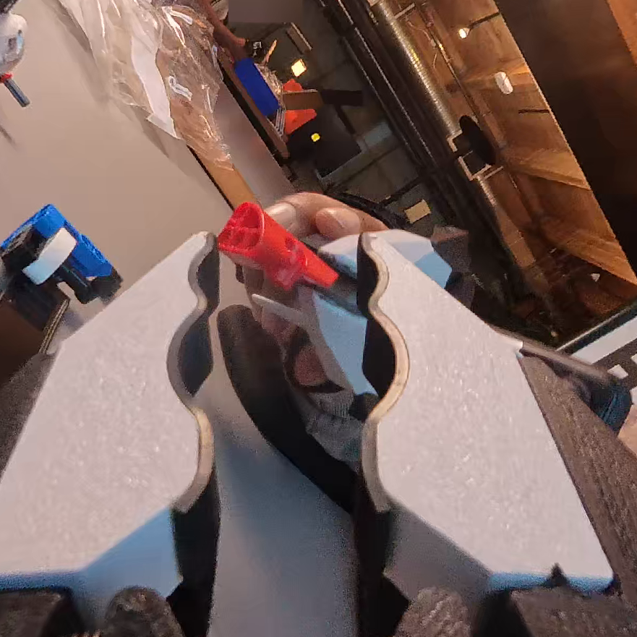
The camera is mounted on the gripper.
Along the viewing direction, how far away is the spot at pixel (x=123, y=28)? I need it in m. 0.509
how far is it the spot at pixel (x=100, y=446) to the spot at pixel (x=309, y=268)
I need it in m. 0.092
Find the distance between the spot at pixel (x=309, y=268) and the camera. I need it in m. 0.160
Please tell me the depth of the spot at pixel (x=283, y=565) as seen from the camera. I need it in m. 0.291
